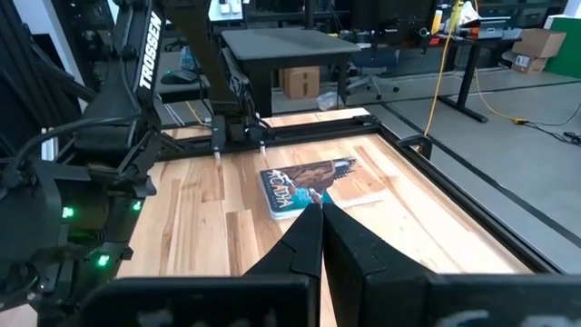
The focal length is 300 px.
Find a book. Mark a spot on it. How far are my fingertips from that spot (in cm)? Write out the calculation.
Where the fingertips would meet: pixel (325, 213), depth ≈ 10.9 cm
Book: pixel (336, 182), depth ≈ 58.1 cm
Ahead = object depth - fingertip depth = 58.1 - 10.9 = 47.2 cm
Right of the fingertips ≈ 6.8 cm
Down from the fingertips ≈ 1.9 cm
Straight-line distance = √(ahead² + right² + down²) = √(47.2² + 6.8² + 1.9²) = 47.7 cm
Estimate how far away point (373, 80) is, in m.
3.419
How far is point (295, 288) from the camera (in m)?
0.034
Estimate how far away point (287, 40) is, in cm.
121.9
